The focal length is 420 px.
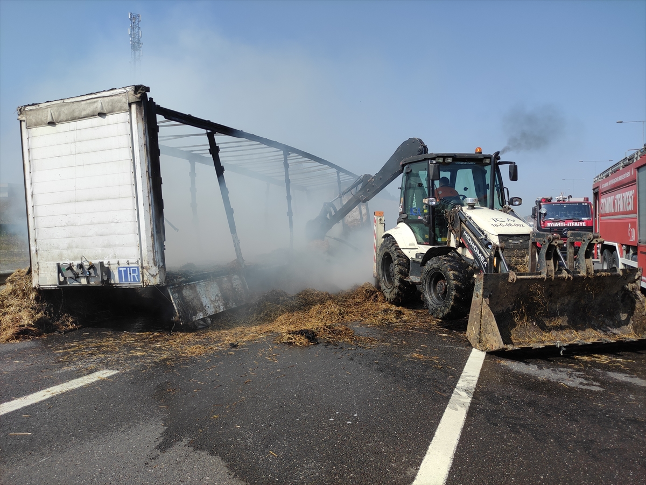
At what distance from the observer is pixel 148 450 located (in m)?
3.12

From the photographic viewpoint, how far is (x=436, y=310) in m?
6.56

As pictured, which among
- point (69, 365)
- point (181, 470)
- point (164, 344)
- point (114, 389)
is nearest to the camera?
point (181, 470)

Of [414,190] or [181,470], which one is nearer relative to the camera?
[181,470]

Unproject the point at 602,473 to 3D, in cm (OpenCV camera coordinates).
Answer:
(180, 149, 271)

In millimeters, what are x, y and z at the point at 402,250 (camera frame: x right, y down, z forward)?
(1596, 161, 8414)

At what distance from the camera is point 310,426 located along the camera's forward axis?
3449mm

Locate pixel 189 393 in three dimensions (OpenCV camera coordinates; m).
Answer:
(-1.33, 1.51, 4.20)

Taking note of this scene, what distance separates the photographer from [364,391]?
4.16 meters

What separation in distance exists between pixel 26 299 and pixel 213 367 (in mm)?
4366

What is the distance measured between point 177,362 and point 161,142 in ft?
22.5

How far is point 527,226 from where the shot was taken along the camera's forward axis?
661 centimetres

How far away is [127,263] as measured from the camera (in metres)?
6.57

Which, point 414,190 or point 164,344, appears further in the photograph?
point 414,190

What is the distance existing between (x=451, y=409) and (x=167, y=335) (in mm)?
4749

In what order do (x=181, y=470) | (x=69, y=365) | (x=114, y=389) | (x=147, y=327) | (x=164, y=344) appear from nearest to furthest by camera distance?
1. (x=181, y=470)
2. (x=114, y=389)
3. (x=69, y=365)
4. (x=164, y=344)
5. (x=147, y=327)

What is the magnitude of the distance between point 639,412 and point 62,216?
26.3ft

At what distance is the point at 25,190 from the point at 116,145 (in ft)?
6.56

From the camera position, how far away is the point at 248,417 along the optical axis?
142 inches

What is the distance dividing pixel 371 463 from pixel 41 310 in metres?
6.68

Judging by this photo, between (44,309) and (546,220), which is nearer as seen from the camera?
(44,309)

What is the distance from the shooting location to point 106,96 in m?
6.61

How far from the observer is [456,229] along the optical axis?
7129 mm
